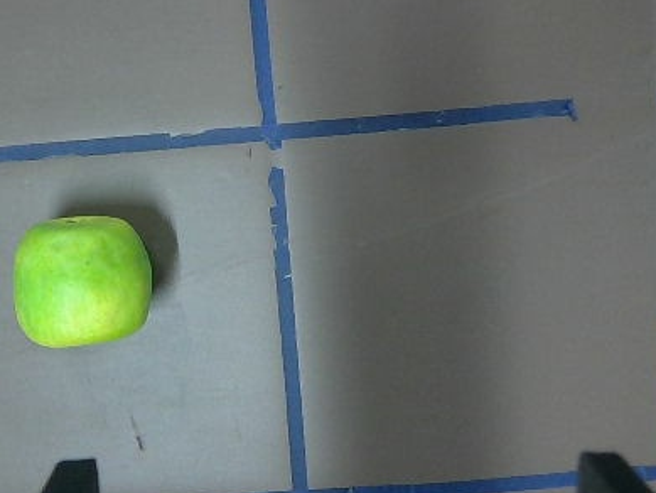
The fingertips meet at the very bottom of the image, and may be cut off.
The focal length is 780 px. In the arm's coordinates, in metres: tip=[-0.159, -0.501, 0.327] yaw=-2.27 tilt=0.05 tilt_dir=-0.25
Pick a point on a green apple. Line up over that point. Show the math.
Green apple: at (83, 269)
Going straight down, the gripper lands at: (309, 248)
Offset right in the picture ≈ -0.123 m
Offset up in the picture ≈ 0.001 m
Picture right, in the arm's axes = (cos(yaw), sin(yaw)) = (cos(-2.27), sin(-2.27)) = (-0.644, -0.765)
Picture up, in the arm's axes = (-sin(yaw), cos(yaw)) = (0.765, -0.644)
Move = offset right × picture right + offset up × picture up = -0.123 × (-0.644, -0.765) + 0.001 × (0.765, -0.644) = (0.080, 0.093) m
Target = tip + move = (-0.159, -0.501) + (0.080, 0.093) = (-0.079, -0.408) m
Length of the move = √(0.080² + 0.093²) = 0.123 m
Lined up before moving (within 0.02 m)? 0.123 ≥ 0.02, so no
